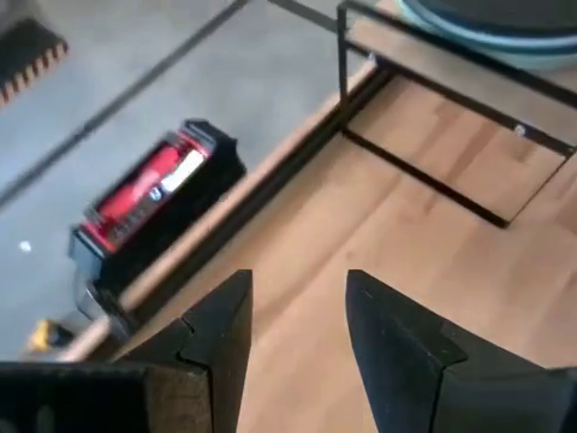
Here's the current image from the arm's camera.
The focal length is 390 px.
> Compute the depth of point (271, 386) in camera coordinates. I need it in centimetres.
36.0 centimetres
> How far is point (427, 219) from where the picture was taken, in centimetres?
41.6 centimetres
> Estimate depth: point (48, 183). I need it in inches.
65.0 inches
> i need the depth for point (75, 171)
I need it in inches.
65.3 inches
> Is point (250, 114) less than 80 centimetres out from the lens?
No
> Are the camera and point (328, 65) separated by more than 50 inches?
Yes
